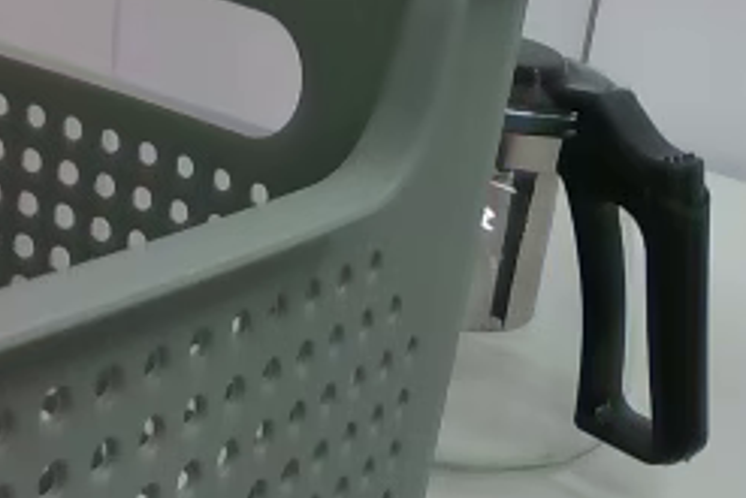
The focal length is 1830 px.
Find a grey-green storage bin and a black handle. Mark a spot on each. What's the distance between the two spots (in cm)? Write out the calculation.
Grey-green storage bin: pixel (13, 387), depth ≈ 21.3 cm
Black handle: pixel (617, 161), depth ≈ 52.8 cm
Difference across the image ≈ 10.8 cm
Depth difference = 52.8 − 21.3 = 31.5 cm
Total distance = √(difference across the image² + depth difference²) = √(10.8² + 31.5²) = 33.3 cm
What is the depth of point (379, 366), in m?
0.315
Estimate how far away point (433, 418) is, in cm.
34.4
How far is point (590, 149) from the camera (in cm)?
53.2
